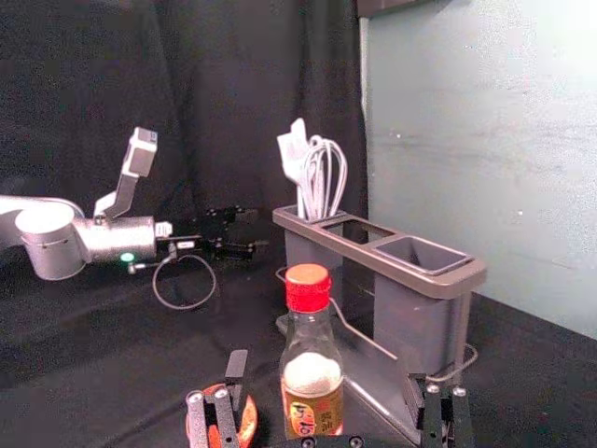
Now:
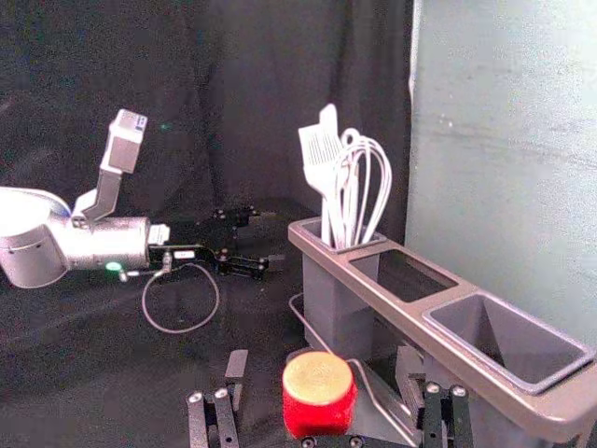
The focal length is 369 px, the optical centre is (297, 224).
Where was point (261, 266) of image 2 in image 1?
[250, 249]
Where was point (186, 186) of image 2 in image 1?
[168, 199]
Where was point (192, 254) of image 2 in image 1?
[192, 244]
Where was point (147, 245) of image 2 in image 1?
[155, 237]
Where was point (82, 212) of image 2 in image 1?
[103, 211]
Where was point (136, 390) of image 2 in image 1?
[153, 355]
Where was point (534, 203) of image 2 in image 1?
[469, 198]
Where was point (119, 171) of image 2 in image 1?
[137, 175]
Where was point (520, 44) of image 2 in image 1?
[447, 69]
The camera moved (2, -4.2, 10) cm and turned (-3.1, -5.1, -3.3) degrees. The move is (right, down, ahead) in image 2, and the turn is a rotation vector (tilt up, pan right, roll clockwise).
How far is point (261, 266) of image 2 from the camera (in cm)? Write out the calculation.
Same point in image 1: (250, 249)
Lens distortion: small
Without the rotation = (250, 249) rotated by (3.1, 5.1, 3.3) degrees = (282, 227)
Shift in y = 227 − 266 = -39 px
Pixels from centre = 227 − 224 = 3 px
Depth = (focal length × move down − pixels from centre × move ahead) / shift = (369 × (-4.2) − 3 × 10) / (-39) = (-1549.8 − 30) / (-39) = -1579.8 / (-39) = 40.5 cm
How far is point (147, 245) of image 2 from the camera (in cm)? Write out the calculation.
Same point in image 1: (155, 237)
Lens distortion: small
Without the rotation = (155, 237) rotated by (3.1, 5.1, 3.3) degrees = (192, 210)
Shift in x = 192 − 147 = 45 px
Pixels from centre = 192 − 297 = -105 px
Depth = (focal length × move right − pixels from centre × move ahead) / shift = (369 × 2 − (-105) × 10) / 45 = (738 − (-1050)) / 45 = 1788 / 45 = 39.7 cm
